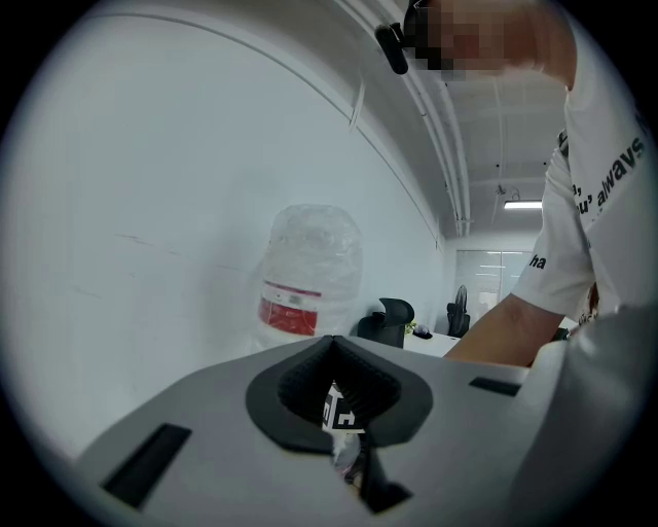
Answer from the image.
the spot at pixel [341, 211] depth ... 34.1 cm
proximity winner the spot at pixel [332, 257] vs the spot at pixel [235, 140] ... the spot at pixel [332, 257]
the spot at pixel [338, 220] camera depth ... 32.6 cm
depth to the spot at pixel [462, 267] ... 304.0 cm
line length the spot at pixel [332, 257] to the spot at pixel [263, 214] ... 29.6 cm
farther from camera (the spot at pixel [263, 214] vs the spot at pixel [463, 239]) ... the spot at pixel [463, 239]
